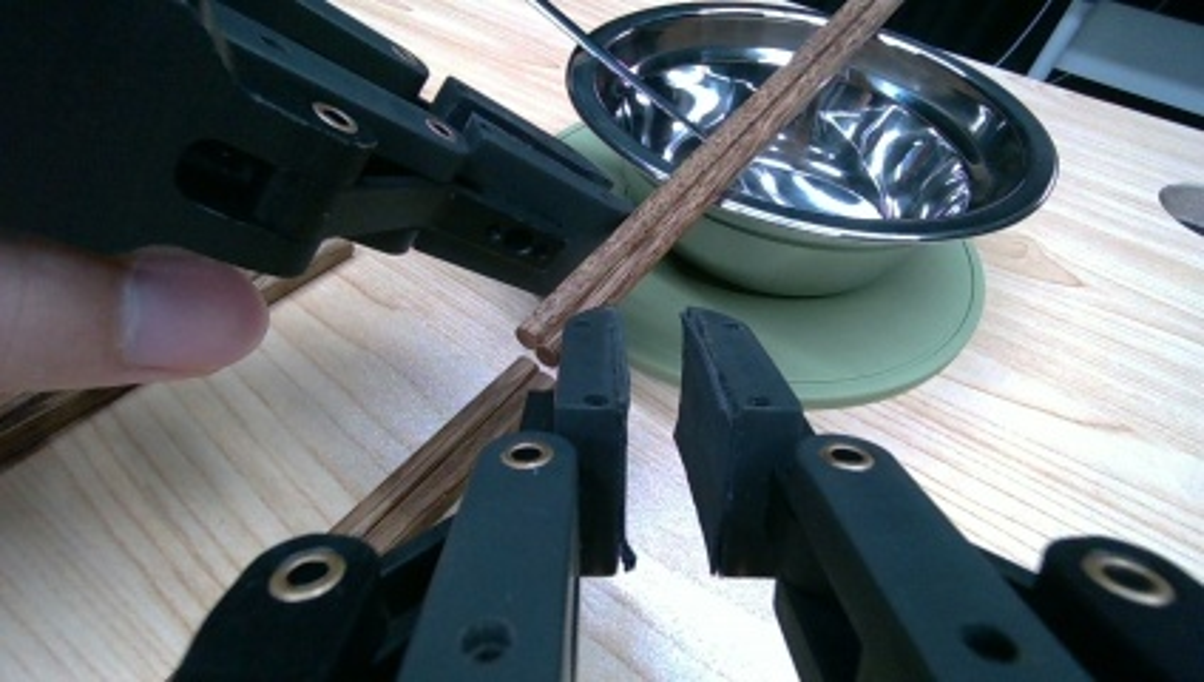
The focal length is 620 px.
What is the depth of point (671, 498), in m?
0.145
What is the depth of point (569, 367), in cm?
7.7
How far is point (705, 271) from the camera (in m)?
0.186
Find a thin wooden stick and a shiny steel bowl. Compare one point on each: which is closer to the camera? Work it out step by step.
Thin wooden stick: pixel (600, 282), depth ~ 10.1 cm
Shiny steel bowl: pixel (912, 163), depth ~ 20.0 cm
Comparison: 10.1 < 20.0
Closer to the camera: thin wooden stick
